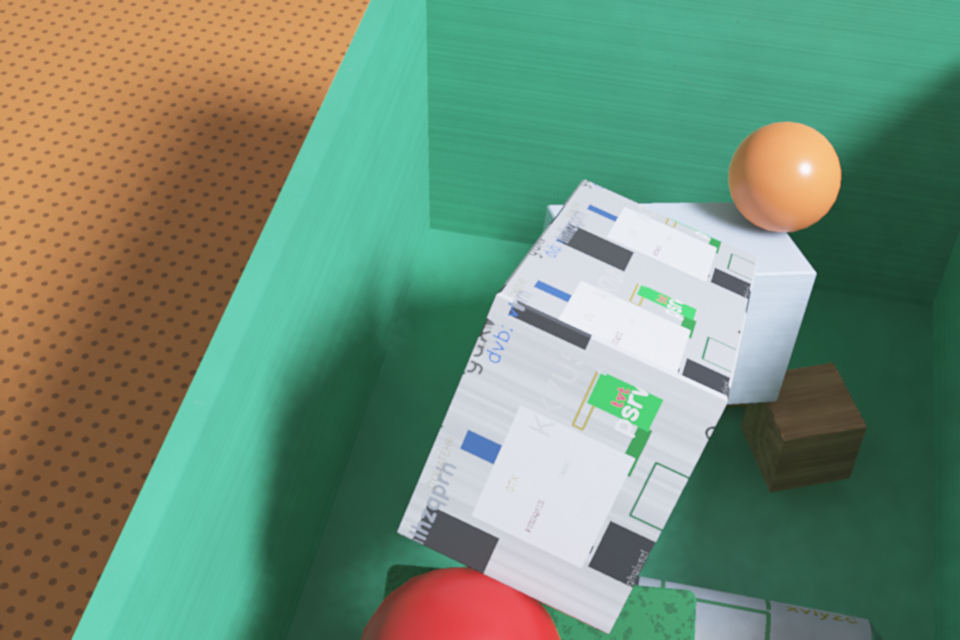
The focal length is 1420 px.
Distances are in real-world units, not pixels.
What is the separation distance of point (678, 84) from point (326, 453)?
21.7 centimetres

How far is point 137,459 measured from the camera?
60.5 cm

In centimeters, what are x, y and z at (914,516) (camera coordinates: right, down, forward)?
(17.9, 8.1, 58.7)

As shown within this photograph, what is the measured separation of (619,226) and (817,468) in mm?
182

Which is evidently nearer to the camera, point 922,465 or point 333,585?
point 333,585

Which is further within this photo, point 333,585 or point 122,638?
point 333,585

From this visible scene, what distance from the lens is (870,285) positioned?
2.190 feet

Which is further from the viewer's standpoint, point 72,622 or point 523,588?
point 72,622

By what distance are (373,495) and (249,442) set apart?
0.482 ft

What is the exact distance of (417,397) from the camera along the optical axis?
627 mm

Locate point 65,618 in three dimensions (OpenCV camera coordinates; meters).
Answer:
(-0.161, 0.116, 0.551)

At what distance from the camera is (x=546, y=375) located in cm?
38.1

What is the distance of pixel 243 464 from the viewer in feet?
1.468

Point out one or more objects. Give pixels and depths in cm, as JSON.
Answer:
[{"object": "box", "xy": [585, 405], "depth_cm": 38.1}]

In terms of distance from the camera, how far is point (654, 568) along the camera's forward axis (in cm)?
56.7

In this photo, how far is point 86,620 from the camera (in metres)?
0.357

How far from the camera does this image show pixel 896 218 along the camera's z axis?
636mm

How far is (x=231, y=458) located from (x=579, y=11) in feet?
0.858
